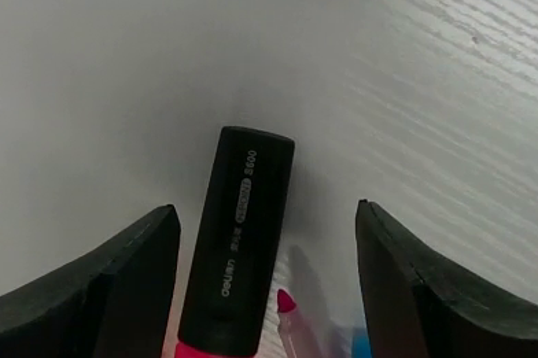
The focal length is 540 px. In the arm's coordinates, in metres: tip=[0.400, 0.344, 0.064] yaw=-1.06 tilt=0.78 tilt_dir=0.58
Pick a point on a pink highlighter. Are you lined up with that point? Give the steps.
Pink highlighter: at (242, 220)
Going straight down, the gripper lands at: (274, 199)
Offset right in the picture ≈ -0.009 m
Offset up in the picture ≈ -0.006 m
Picture right, in the arm's axes = (cos(yaw), sin(yaw)) = (cos(-1.06), sin(-1.06)) = (0.489, -0.872)
Picture up, in the arm's axes = (-sin(yaw), cos(yaw)) = (0.872, 0.489)
Move = offset right × picture right + offset up × picture up = -0.009 × (0.489, -0.872) + (-0.006) × (0.872, 0.489) = (-0.010, 0.005) m
Goal = tip + move = (0.400, 0.344) + (-0.010, 0.005) = (0.390, 0.349) m
Distance to move = √((-0.010)² + 0.005²) = 0.011 m
Lined up (within 0.02 m)? 0.011 < 0.02, so yes
